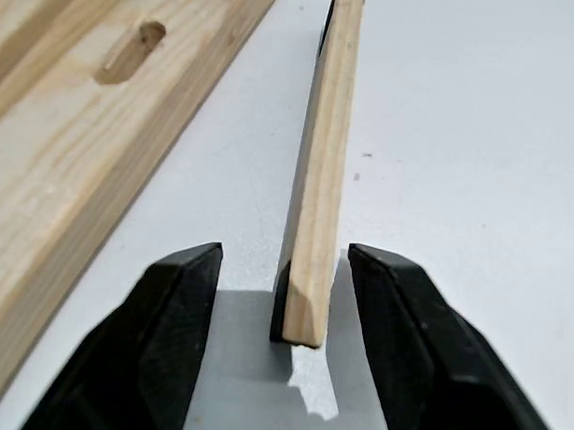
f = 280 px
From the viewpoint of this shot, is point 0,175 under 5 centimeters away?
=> No
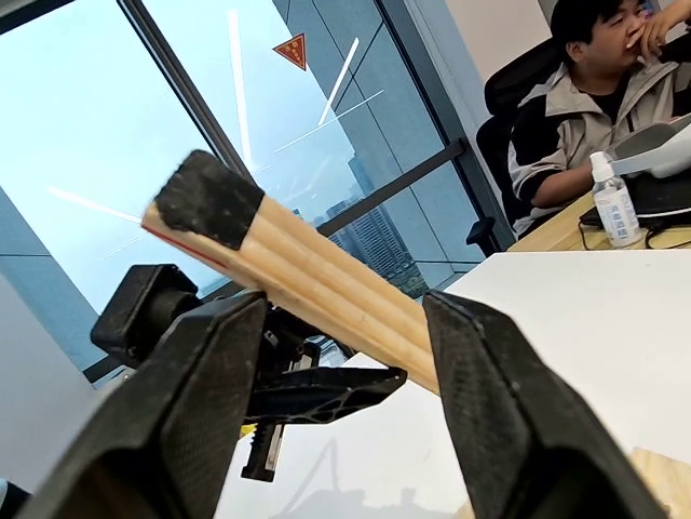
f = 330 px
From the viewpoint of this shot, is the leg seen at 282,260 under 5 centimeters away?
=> No
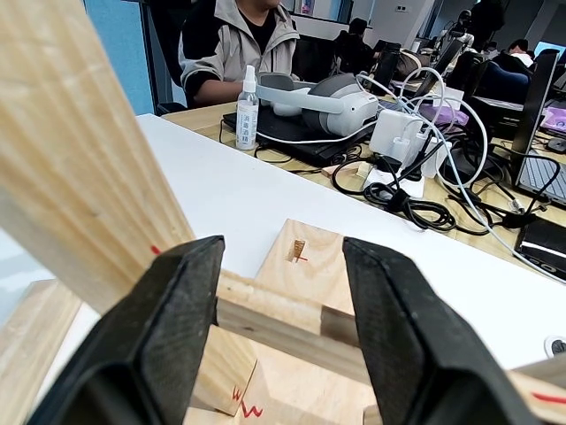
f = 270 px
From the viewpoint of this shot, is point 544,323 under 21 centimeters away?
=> No
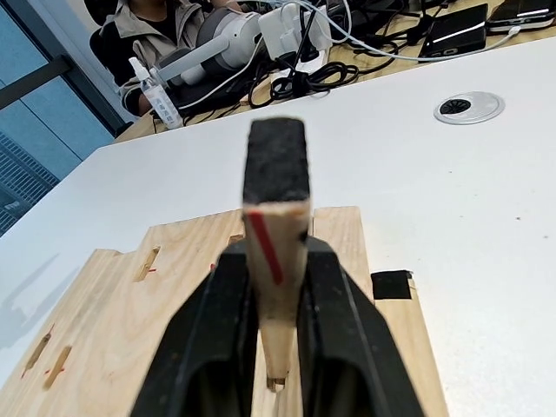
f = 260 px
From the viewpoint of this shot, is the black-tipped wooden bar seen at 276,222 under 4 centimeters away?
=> No
